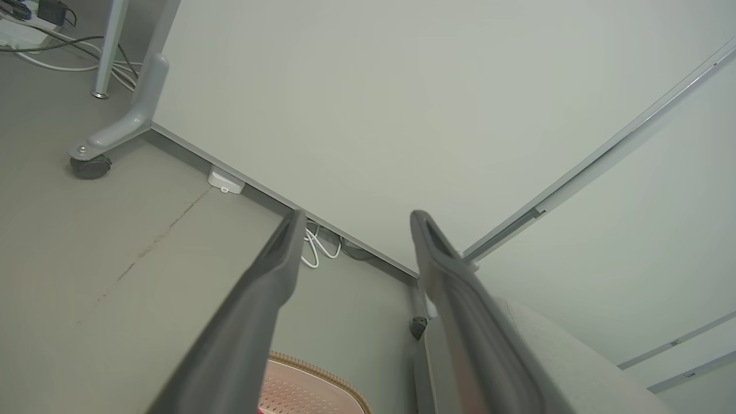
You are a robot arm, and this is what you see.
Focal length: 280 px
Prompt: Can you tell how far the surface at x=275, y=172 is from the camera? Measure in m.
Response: Around 0.753m

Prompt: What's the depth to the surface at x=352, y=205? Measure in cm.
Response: Around 81.0cm

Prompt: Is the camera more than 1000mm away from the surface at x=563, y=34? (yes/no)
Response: No

